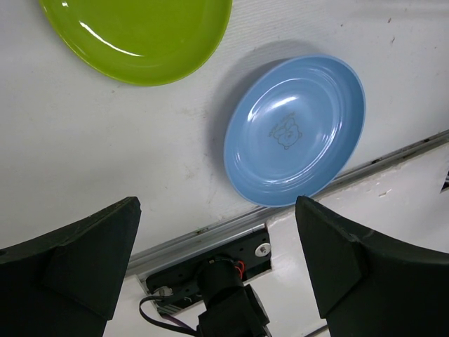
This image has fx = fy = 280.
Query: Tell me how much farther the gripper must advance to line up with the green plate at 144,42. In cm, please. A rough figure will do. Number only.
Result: 16
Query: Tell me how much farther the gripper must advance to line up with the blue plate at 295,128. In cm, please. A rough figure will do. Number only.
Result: 18
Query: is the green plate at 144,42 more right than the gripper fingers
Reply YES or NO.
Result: NO
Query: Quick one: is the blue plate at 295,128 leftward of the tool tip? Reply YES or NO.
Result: NO
